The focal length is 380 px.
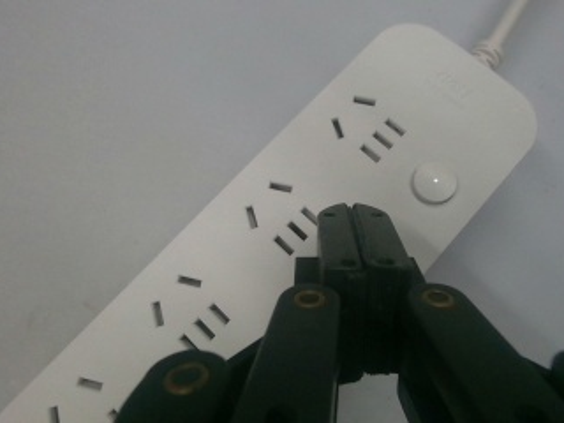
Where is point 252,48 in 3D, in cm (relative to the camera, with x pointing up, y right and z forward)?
(7.5, -1.3, 17.7)

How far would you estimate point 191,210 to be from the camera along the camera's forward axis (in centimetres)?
16.3

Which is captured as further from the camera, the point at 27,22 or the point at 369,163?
the point at 27,22

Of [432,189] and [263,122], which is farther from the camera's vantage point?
[263,122]

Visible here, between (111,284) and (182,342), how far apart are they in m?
0.06

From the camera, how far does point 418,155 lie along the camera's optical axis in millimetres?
125

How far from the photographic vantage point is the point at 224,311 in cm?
12.1

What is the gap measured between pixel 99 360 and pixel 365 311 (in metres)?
0.09

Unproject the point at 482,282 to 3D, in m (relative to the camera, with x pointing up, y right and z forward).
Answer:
(-0.028, 0.078, 0.144)

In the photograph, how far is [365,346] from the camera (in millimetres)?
74

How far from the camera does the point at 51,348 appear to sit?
156 millimetres

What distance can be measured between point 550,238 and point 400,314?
0.11 meters

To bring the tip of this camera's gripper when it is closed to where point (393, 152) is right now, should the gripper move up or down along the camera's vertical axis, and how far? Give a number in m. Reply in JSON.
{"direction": "up", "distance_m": 0.026}

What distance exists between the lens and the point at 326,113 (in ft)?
0.43

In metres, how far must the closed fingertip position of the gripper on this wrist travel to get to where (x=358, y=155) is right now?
0.03

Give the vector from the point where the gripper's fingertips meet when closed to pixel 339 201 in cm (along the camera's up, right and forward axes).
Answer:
(1.0, 0.2, 1.3)

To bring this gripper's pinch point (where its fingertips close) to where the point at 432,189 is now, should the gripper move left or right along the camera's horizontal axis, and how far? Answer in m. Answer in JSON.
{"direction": "right", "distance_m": 0.032}

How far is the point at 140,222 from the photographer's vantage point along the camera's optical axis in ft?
0.54

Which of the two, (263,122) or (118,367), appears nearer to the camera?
(118,367)

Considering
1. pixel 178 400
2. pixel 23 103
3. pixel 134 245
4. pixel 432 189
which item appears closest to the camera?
pixel 178 400

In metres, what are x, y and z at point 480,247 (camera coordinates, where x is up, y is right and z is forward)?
(-0.014, 0.079, 0.147)

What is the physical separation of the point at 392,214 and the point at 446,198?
0.02 m

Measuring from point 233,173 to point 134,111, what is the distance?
55 mm

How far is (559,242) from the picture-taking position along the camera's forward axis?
0.14m

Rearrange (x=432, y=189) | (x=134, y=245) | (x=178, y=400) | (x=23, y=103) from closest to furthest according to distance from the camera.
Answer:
1. (x=178, y=400)
2. (x=432, y=189)
3. (x=134, y=245)
4. (x=23, y=103)

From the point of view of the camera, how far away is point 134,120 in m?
0.17

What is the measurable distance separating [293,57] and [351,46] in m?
0.03
